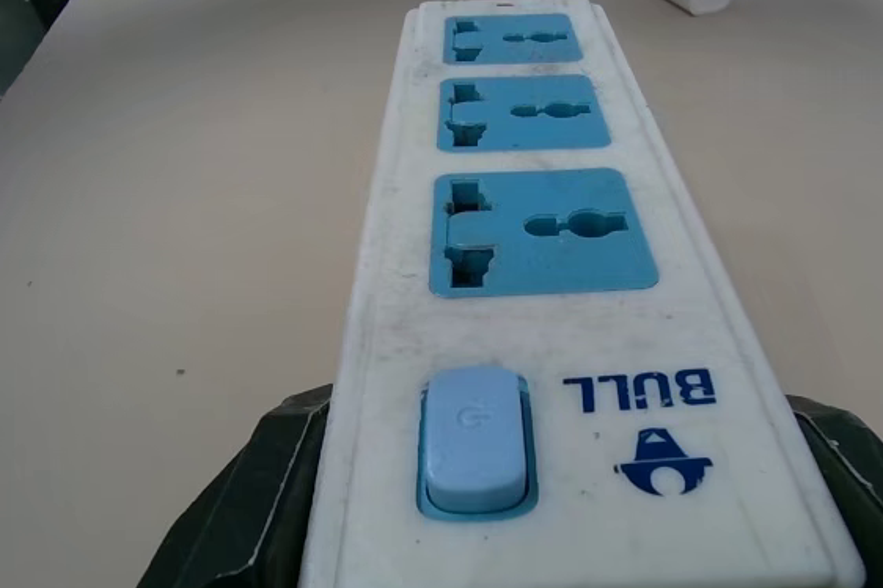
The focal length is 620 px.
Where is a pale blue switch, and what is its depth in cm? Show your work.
Pixel: (473, 423)
Opposite edges: (423, 440), (523, 440)
Apparent size = 523 - 423 = 100 px
Actual size ≈ 1.1 cm
Distance = focal length · actual size / apparent size = 620 · 1.1 / 100 = 6.8 cm
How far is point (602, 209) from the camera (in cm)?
9.9
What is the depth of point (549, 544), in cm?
6.1
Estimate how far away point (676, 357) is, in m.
0.076
